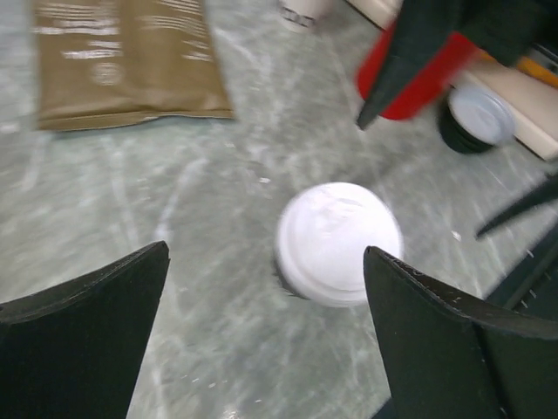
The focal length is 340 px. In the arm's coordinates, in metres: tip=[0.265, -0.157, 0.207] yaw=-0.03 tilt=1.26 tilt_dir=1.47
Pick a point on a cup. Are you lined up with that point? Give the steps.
Cup: at (299, 15)
Going straight down, the gripper lands at: (226, 302)
Gap right in the picture: about 0.064 m
Gap up in the picture: about 0.354 m
Picture right, in the arm's axes = (cos(yaw), sin(yaw)) = (cos(-0.03), sin(-0.03)) = (1.000, -0.030)
Picture up, in the arm's axes = (-sin(yaw), cos(yaw)) = (0.030, 1.000)
Move = gap right * picture right + gap up * picture up = 0.064 * (1.000, -0.030) + 0.354 * (0.030, 1.000) = (0.075, 0.352) m
Goal = tip + move = (0.265, -0.157) + (0.075, 0.352) = (0.340, 0.195) m
Distance to move = sqrt(0.075^2 + 0.352^2) = 0.360 m
Lined up (within 0.02 m)? 0.360 >= 0.02, so no
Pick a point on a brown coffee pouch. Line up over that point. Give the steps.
Brown coffee pouch: at (123, 61)
Going straight down, the gripper lands at: (226, 302)
Gap right in the picture: about -0.127 m
Gap up in the picture: about 0.234 m
Picture right, in the arm's axes = (cos(yaw), sin(yaw)) = (cos(-0.03), sin(-0.03)) = (1.000, -0.030)
Picture up, in the arm's axes = (-sin(yaw), cos(yaw)) = (0.030, 1.000)
Move = gap right * picture right + gap up * picture up = -0.127 * (1.000, -0.030) + 0.234 * (0.030, 1.000) = (-0.120, 0.238) m
Goal = tip + move = (0.265, -0.157) + (-0.120, 0.238) = (0.145, 0.081) m
Distance to move = sqrt((-0.120)^2 + 0.238^2) = 0.267 m
Already lined up (within 0.02 m)? 0.267 >= 0.02, so no
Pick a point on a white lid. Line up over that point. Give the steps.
White lid: at (483, 113)
Going straight down, the gripper lands at: (226, 302)
Gap right in the picture: about 0.313 m
Gap up in the picture: about 0.247 m
Picture right, in the arm's axes = (cos(yaw), sin(yaw)) = (cos(-0.03), sin(-0.03)) = (1.000, -0.030)
Picture up, in the arm's axes = (-sin(yaw), cos(yaw)) = (0.030, 1.000)
Move = gap right * picture right + gap up * picture up = 0.313 * (1.000, -0.030) + 0.247 * (0.030, 1.000) = (0.320, 0.238) m
Goal = tip + move = (0.265, -0.157) + (0.320, 0.238) = (0.585, 0.081) m
Distance to move = sqrt(0.320^2 + 0.238^2) = 0.399 m
Already lined up (within 0.02 m)? 0.399 >= 0.02, so no
